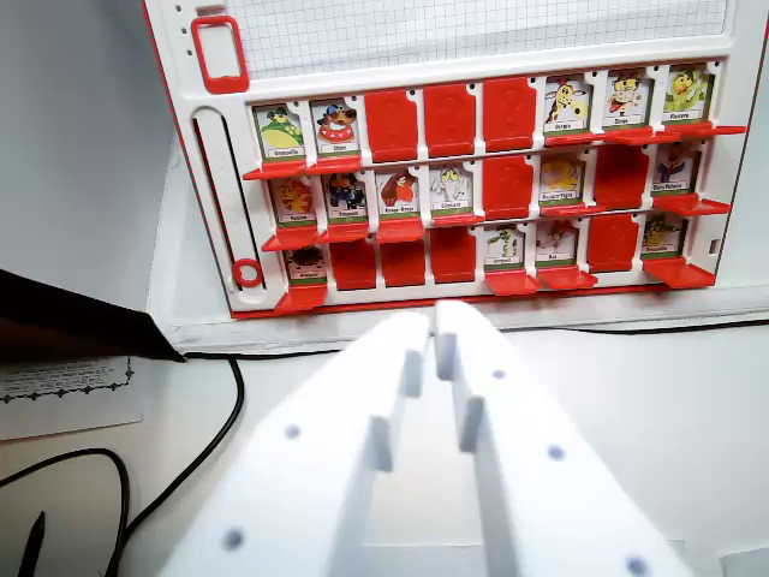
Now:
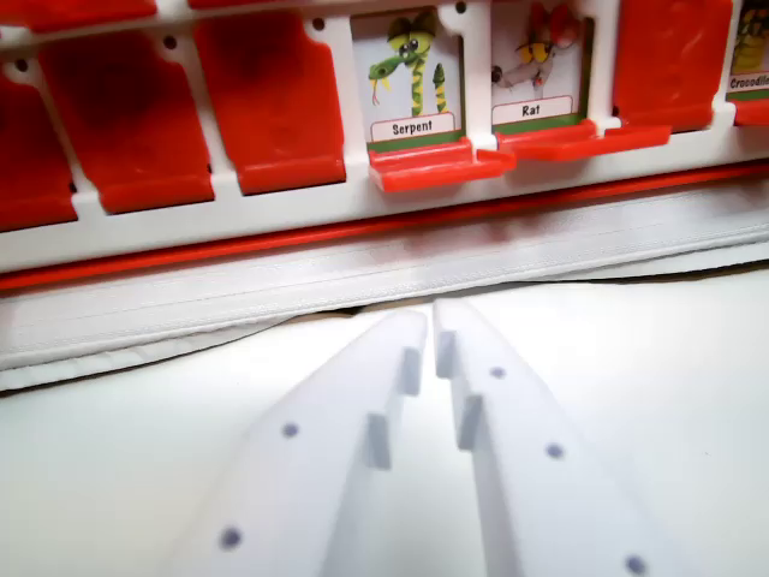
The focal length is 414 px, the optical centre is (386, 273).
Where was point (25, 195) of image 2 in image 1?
[359, 278]
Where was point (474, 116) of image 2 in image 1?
[527, 259]
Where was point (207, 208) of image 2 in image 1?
[421, 287]
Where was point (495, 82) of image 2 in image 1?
[538, 246]
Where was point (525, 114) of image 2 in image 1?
[550, 258]
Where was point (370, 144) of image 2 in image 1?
[485, 266]
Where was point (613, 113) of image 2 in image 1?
[586, 262]
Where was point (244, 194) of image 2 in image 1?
[435, 283]
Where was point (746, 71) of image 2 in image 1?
[654, 244]
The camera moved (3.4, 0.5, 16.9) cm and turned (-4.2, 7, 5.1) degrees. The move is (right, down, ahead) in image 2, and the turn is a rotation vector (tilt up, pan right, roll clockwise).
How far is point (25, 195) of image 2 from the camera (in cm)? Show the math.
Same point in image 1: (359, 278)
Lens distortion: small
Without the rotation = (359, 278) rotated by (4.2, -7, -5.1) degrees = (307, 252)
Disparity in x = 307 − 25 = 282 px
Pixels from centre = 307 − 386 = -79 px
Depth = (focal length × move right − pixels from centre × move ahead) / disparity = (414 × 3.4 − (-79) × 16.9) / 282 = (1407.6 − (-1335.1)) / 282 = 2742.7 / 282 = 9.7 cm
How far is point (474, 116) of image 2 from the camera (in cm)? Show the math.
Same point in image 1: (527, 259)
Lens distortion: small
Without the rotation = (527, 259) rotated by (4.2, -7, -5.1) degrees = (470, 219)
Disparity in y = 219 − 116 = 103 px
Pixels from centre = 219 − 273 = -54 px
Depth = (focal length × move down − pixels from centre × move ahead) / disparity = (414 × 0.5 − (-54) × 16.9) / 103 = (207 − (-912.6)) / 103 = 1119.6 / 103 = 10.9 cm
